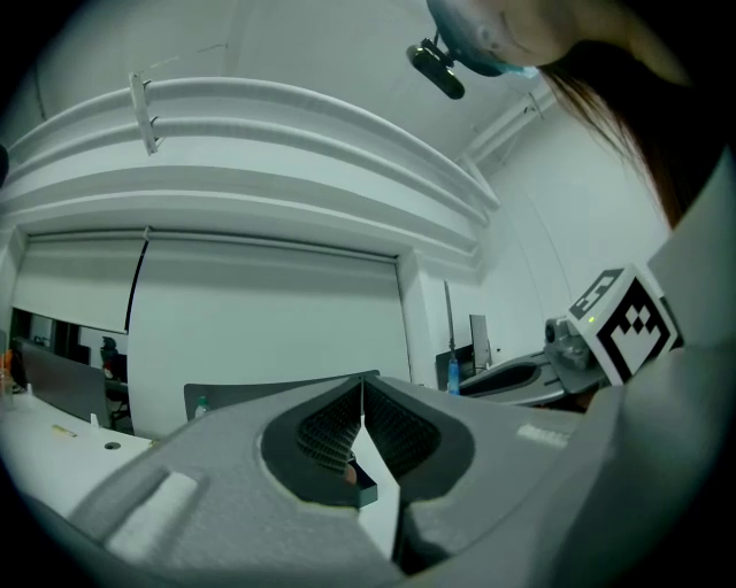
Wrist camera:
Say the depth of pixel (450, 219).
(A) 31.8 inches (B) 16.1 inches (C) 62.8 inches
(C)
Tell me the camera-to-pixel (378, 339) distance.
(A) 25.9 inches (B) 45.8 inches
(B)
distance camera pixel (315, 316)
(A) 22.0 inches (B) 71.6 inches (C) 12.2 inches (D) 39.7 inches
(D)
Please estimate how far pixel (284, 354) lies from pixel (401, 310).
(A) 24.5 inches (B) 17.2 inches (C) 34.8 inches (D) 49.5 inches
(C)
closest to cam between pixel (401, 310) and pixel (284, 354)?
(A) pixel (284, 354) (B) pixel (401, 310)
(A)
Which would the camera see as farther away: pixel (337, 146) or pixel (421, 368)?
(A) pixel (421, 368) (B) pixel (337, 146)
(A)
